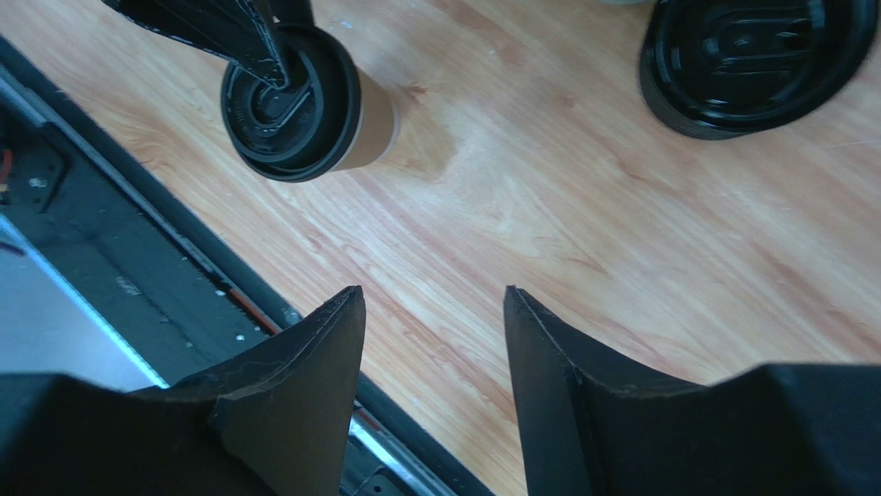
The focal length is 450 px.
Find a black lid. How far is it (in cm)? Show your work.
Location: (292, 125)
Opposite edges: (236, 150), (351, 60)
Span in pixels = √((351 - 236)² + (150 - 60)²) = 146 px
Actual span ≈ 8.2 cm
Depth = focal length × actual span / span in pixels = 450 × 8.2 / 146 = 25.3 cm
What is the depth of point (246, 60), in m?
0.211
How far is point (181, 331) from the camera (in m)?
0.415
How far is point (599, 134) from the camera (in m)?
0.295
